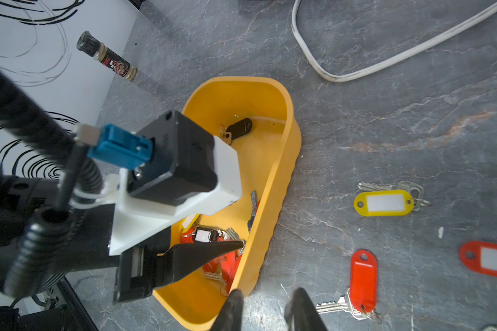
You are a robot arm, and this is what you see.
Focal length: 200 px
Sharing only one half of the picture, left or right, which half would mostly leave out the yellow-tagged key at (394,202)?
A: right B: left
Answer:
B: left
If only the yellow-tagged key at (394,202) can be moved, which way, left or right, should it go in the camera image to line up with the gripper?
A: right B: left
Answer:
B: left
